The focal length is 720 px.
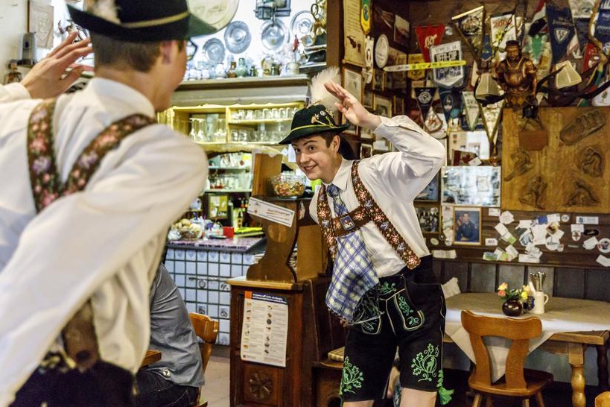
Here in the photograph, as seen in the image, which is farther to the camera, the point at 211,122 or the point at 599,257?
the point at 211,122

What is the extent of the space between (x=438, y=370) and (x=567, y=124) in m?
3.03

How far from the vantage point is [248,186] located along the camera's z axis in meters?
9.21

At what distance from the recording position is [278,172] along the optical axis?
5.07 metres

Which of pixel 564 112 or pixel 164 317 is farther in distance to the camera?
pixel 564 112

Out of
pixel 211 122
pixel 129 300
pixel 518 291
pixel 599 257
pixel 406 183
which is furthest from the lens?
pixel 211 122

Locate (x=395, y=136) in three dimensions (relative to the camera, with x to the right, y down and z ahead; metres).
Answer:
(0.40, -0.30, 3.19)

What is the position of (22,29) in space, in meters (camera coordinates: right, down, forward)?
(-2.32, -1.43, 5.92)

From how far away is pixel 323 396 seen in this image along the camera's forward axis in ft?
15.6

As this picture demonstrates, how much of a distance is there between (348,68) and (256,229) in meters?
3.75

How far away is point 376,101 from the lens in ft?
18.8

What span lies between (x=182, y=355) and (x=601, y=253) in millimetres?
3661

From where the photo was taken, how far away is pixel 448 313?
15.7 feet

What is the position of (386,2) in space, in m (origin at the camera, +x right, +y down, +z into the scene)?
(0.66, -1.62, 5.80)

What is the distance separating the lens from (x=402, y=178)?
330 centimetres

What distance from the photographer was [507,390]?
414cm

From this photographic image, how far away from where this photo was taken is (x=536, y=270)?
5712mm

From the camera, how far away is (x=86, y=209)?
3.99 feet

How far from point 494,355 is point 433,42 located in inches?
116

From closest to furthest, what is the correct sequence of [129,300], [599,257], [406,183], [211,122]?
[129,300] < [406,183] < [599,257] < [211,122]

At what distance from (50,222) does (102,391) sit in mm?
406

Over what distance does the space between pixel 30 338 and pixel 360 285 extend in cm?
231

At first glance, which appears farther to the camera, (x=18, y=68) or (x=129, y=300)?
(x=18, y=68)
